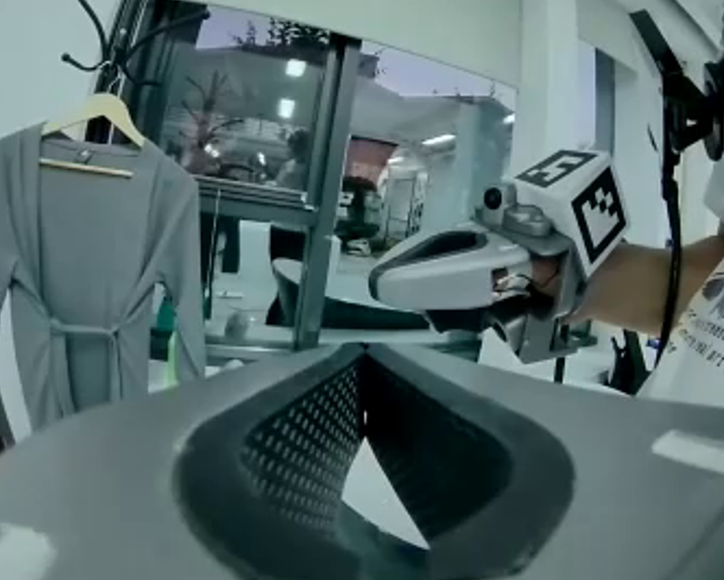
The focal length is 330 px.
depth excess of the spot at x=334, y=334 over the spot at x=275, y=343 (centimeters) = 25
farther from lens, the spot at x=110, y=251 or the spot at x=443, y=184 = spot at x=443, y=184
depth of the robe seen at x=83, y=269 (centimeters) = 55
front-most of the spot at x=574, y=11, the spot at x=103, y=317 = spot at x=103, y=317
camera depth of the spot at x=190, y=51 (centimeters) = 90
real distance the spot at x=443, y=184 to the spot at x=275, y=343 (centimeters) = 99
